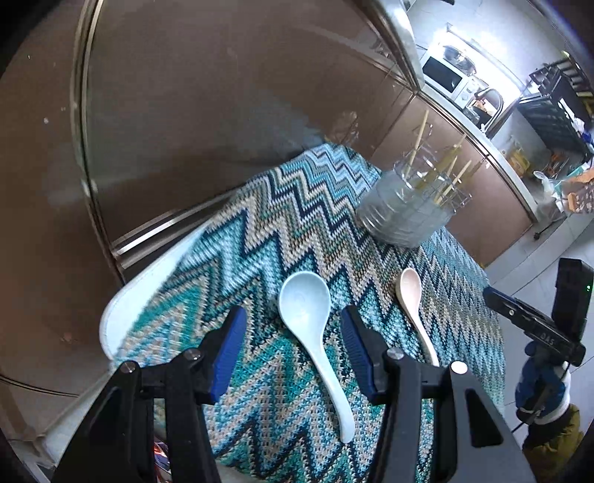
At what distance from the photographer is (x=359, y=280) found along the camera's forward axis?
0.806 ft

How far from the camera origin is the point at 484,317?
34.2 cm

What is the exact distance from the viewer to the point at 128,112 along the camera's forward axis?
105mm

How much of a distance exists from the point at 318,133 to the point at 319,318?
344 mm

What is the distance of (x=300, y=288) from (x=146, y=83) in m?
0.196

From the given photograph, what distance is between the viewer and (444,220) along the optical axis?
0.291 metres

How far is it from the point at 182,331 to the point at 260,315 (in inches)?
2.44

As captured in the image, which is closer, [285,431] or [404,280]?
[285,431]

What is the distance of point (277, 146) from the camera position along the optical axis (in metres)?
0.316

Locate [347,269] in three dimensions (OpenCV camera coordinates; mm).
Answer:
(59, 21, 248)

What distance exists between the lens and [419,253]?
0.351 metres

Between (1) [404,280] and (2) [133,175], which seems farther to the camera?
(1) [404,280]

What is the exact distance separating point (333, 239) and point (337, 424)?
198mm

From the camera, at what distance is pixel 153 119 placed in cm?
12.8

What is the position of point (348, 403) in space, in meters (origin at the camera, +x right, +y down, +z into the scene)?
(0.042, 0.119, 0.144)

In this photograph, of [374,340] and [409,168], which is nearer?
[374,340]

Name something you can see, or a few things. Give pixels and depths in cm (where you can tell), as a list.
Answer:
- microwave (446, 74)
- zigzag cloth (267, 237): 22.4 cm
- pale blue spoon (309, 326): 17.6 cm

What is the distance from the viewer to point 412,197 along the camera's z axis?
9.77 inches
